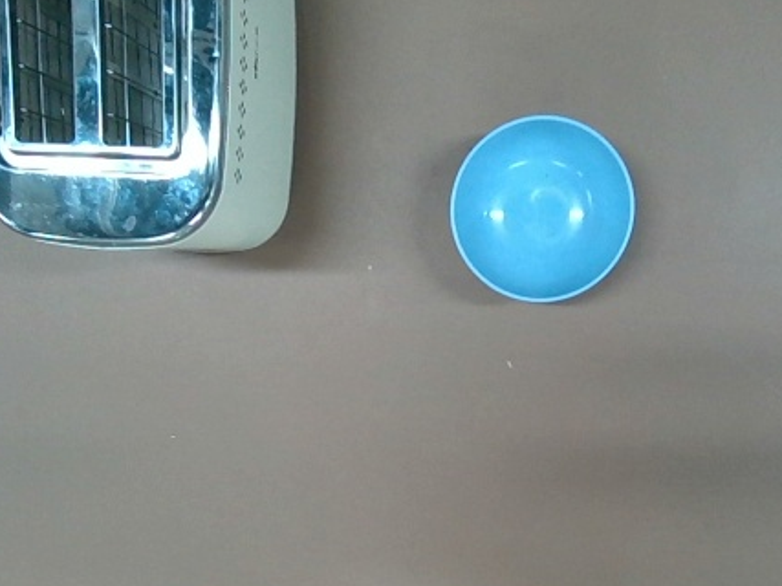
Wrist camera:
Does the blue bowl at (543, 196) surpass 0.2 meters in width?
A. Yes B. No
B
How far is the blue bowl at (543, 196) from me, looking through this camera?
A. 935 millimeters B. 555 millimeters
B
